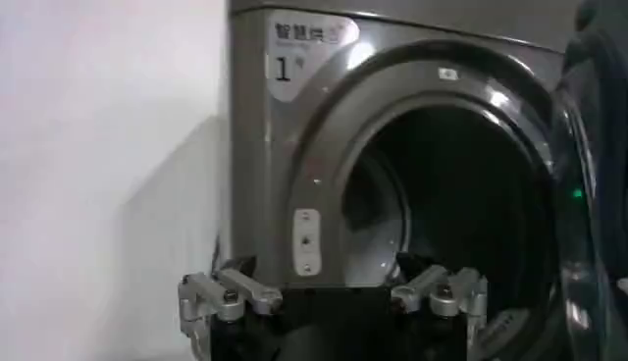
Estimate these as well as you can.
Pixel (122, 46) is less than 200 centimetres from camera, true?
Yes.

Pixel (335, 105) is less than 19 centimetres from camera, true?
No.

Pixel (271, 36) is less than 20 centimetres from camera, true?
No.

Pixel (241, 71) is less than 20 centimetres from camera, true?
No.

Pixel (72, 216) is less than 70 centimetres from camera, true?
No.

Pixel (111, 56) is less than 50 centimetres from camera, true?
No.

